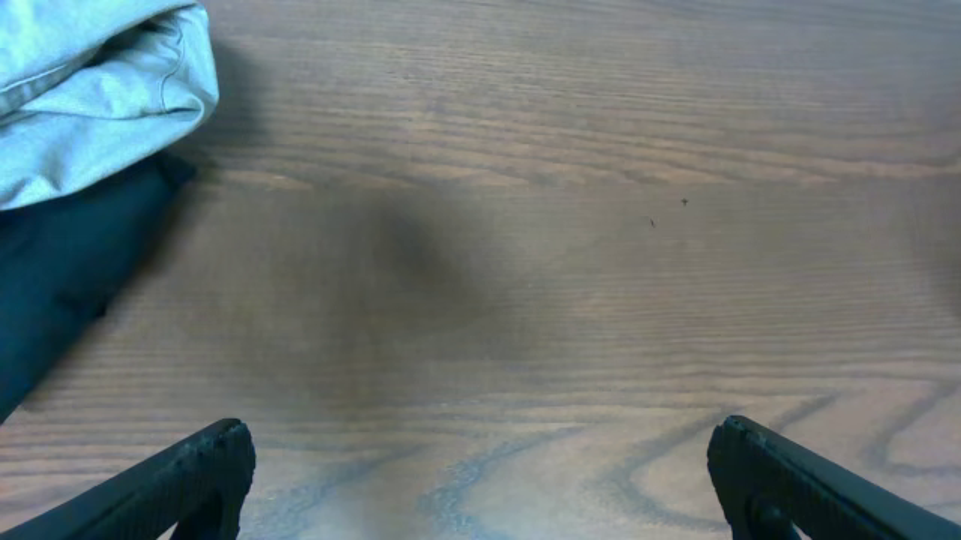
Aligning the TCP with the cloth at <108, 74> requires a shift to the left.
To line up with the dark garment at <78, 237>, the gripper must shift left.
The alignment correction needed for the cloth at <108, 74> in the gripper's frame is 180mm left and 55mm up.
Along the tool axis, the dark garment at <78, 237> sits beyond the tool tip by 149mm.
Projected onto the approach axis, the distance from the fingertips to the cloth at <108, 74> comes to 179mm.
